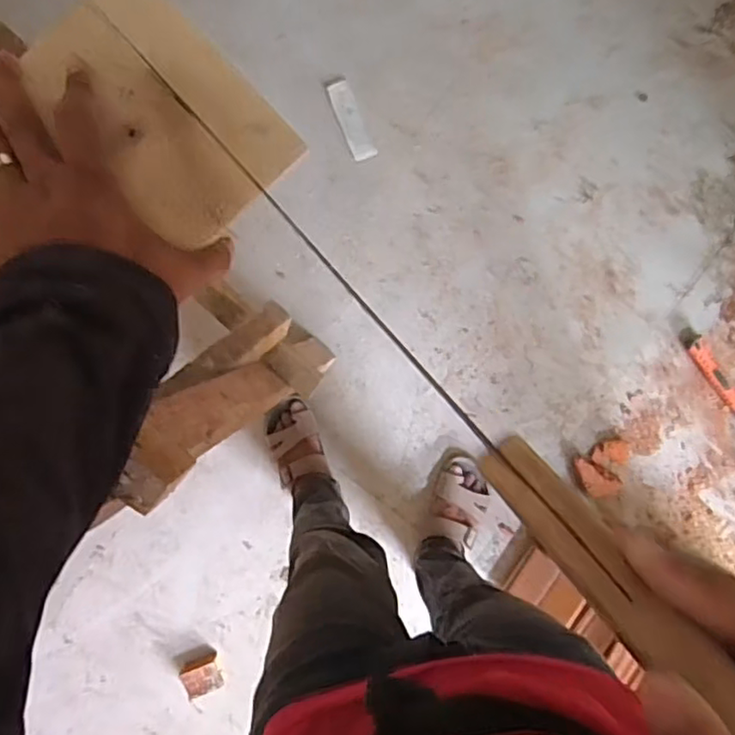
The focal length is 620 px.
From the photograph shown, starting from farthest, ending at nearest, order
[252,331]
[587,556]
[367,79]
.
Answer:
[367,79] → [252,331] → [587,556]

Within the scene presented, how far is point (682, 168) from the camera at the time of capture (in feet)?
3.970

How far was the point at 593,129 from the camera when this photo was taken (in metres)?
1.228

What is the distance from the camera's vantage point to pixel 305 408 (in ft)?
3.940

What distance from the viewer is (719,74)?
1195 millimetres

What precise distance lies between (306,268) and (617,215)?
62.9 centimetres

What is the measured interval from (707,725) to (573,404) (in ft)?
3.494

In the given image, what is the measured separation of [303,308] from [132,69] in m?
0.887

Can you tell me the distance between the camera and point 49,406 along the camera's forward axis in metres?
0.269

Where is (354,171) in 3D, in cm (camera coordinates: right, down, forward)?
(-2.6, -37.7, 119.1)

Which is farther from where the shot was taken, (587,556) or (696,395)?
(696,395)

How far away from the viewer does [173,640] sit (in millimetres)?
1265

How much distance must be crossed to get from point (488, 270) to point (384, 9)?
22.03 inches

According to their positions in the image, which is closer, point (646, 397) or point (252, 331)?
point (252, 331)

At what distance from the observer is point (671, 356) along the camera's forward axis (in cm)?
122.9

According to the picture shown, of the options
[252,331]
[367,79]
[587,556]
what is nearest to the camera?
[587,556]

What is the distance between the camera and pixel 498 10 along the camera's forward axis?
1.198 metres

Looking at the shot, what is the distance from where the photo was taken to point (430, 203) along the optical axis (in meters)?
1.198

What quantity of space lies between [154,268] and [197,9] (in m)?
1.044

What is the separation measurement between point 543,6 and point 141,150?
3.613ft

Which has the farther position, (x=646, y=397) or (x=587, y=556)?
(x=646, y=397)

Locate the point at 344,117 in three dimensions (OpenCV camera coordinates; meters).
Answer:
(-0.044, -0.479, 1.188)

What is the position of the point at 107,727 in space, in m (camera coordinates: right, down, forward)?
(-0.535, 0.741, 1.277)
